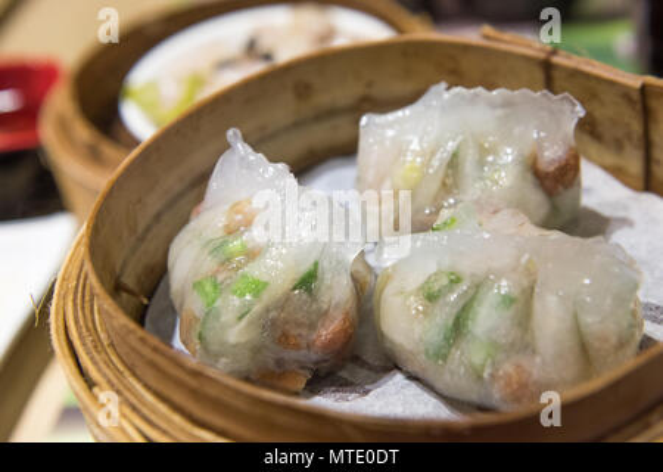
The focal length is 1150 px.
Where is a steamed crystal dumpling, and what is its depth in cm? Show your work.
Pixel: (507, 307)
Edge pixels: (374, 304), (640, 313)
Size in the image = √((640 - 374)² + (313 - 304)²) = 266 px
True size ≈ 5.8 cm
Depth = focal length · true size / size in the image = 1150 · 5.8 / 266 = 25.1 cm
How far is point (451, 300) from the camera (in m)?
0.26
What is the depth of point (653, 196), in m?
0.31
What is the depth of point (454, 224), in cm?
27.1
